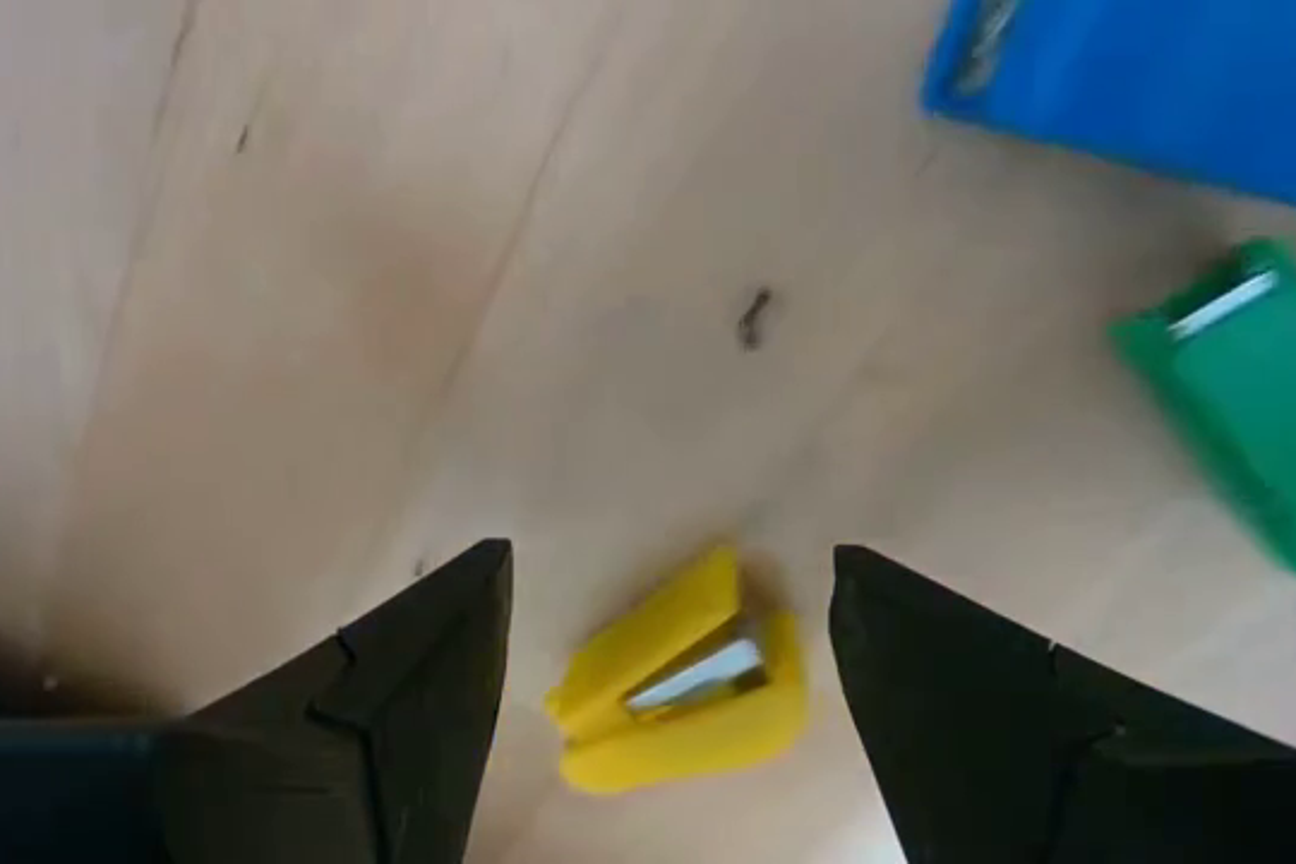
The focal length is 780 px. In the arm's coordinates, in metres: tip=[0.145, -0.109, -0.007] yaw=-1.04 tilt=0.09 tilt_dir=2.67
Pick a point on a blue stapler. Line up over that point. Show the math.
Blue stapler: pixel (1165, 87)
Where the gripper would land: (666, 549)
Offset right in the image ~ 0.044 m
Offset up in the image ~ 0.063 m
Image right, in the arm's axes = (cos(yaw), sin(yaw)) = (cos(-1.04), sin(-1.04)) = (0.506, -0.862)
Image up, in the arm's axes = (-sin(yaw), cos(yaw)) = (0.862, 0.506)
Move = offset right * image right + offset up * image up = 0.044 * (0.506, -0.862) + 0.063 * (0.862, 0.506) = (0.077, -0.006) m
Target = tip + move = (0.145, -0.109) + (0.077, -0.006) = (0.222, -0.115) m
Length of the move = sqrt(0.077**2 + (-0.006)**2) = 0.077 m
Lined up already (within 0.02 m)? 0.077 >= 0.02, so no
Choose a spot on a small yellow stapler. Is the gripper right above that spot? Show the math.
Small yellow stapler: pixel (678, 680)
Where the gripper would land: (666, 549)
Offset right in the image ~ 0.002 m
Offset up in the image ~ -0.020 m
Image right, in the arm's axes = (cos(yaw), sin(yaw)) = (cos(-1.04), sin(-1.04)) = (0.506, -0.862)
Image up, in the arm's axes = (-sin(yaw), cos(yaw)) = (0.862, 0.506)
Move = offset right * image right + offset up * image up = 0.002 * (0.506, -0.862) + (-0.020) * (0.862, 0.506) = (-0.016, -0.012) m
Target = tip + move = (0.145, -0.109) + (-0.016, -0.012) = (0.129, -0.121) m
Length of the move = sqrt((-0.016)**2 + (-0.012)**2) = 0.02000 m
Lined up (within 0.02 m)? 0.02000 >= 0.02, so no
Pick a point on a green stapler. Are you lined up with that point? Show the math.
Green stapler: pixel (1254, 411)
Where the gripper would land: (666, 549)
Offset right in the image ~ 0.064 m
Offset up in the image ~ 0.030 m
Image right, in the arm's axes = (cos(yaw), sin(yaw)) = (cos(-1.04), sin(-1.04)) = (0.506, -0.862)
Image up, in the arm's axes = (-sin(yaw), cos(yaw)) = (0.862, 0.506)
Move = offset right * image right + offset up * image up = 0.064 * (0.506, -0.862) + 0.030 * (0.862, 0.506) = (0.058, -0.040) m
Target = tip + move = (0.145, -0.109) + (0.058, -0.040) = (0.203, -0.149) m
Length of the move = sqrt(0.058**2 + (-0.040)**2) = 0.070 m
Lined up (within 0.02 m)? 0.070 >= 0.02, so no
